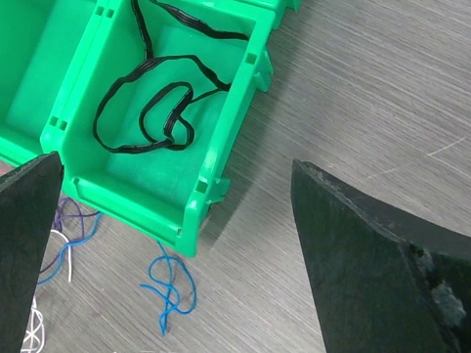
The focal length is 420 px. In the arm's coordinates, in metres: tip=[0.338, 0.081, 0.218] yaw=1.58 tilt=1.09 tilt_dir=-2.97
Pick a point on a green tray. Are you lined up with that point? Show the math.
Green tray: pixel (154, 189)
Going straight down, the gripper lands at: (250, 185)
Error right in the image ≈ -0.081 m
Error up in the image ≈ -0.003 m
Image right, in the arm's axes = (cos(yaw), sin(yaw)) = (cos(1.58), sin(1.58)) = (-0.009, 1.000)
Image up, in the arm's axes = (-sin(yaw), cos(yaw)) = (-1.000, -0.009)
Move = error right · image right + error up · image up = -0.081 · (-0.009, 1.000) + (-0.003) · (-1.000, -0.009) = (0.004, -0.081) m
New position = tip + move = (0.338, 0.081) + (0.004, -0.081) = (0.342, 0.000) m
Length of the move = √(0.004² + (-0.081)²) = 0.081 m
Lined up (within 0.02 m)? 0.081 ≥ 0.02, so no
